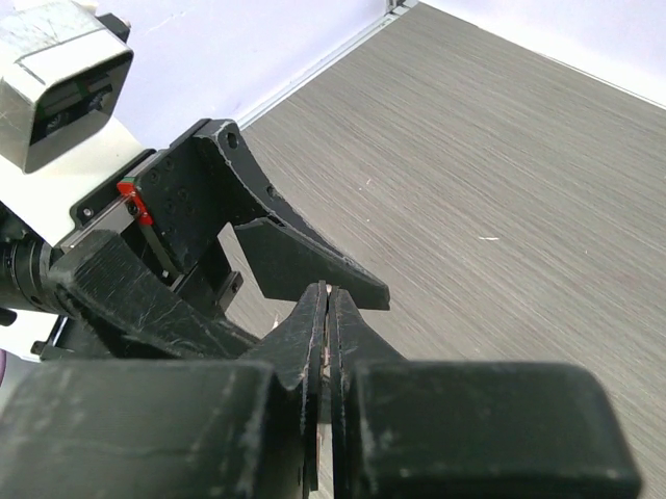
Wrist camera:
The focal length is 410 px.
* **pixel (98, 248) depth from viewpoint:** 12.9 centimetres
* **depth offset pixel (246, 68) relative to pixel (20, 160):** 57.0 centimetres
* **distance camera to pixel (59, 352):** 37.5 centimetres
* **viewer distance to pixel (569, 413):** 3.2 centimetres
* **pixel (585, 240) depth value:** 49.3 centimetres
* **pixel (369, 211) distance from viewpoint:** 56.6 centimetres
